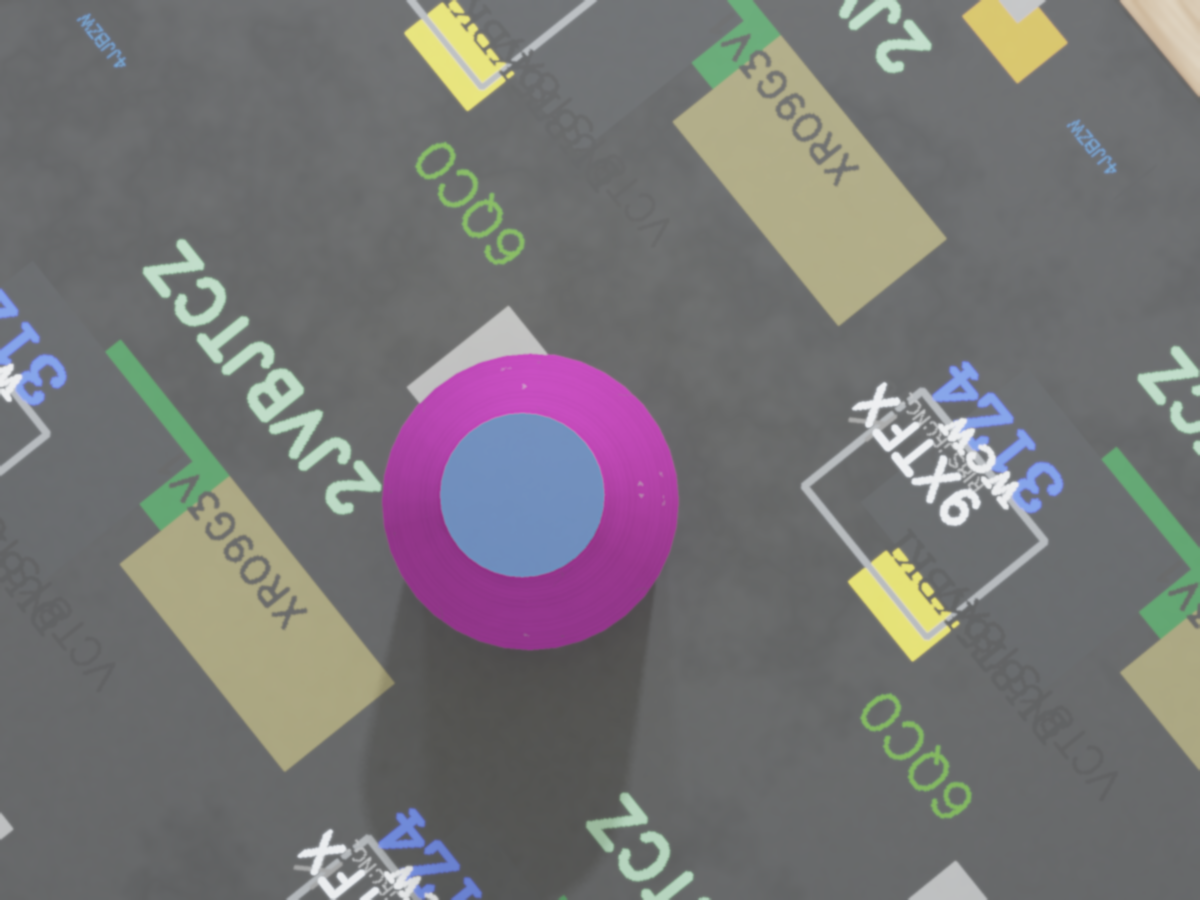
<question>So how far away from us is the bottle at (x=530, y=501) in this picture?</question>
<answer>42.9 cm</answer>
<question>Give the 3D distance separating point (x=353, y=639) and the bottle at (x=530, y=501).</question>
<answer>16.7 cm</answer>
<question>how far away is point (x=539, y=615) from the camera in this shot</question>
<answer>46.3 cm</answer>
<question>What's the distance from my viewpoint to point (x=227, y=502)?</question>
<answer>58.6 cm</answer>
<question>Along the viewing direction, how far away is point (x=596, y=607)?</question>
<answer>46.7 cm</answer>
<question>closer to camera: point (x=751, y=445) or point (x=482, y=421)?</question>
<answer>Point (x=482, y=421)</answer>
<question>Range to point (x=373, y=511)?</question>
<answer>58.5 cm</answer>
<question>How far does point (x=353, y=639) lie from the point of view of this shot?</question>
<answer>58.4 cm</answer>
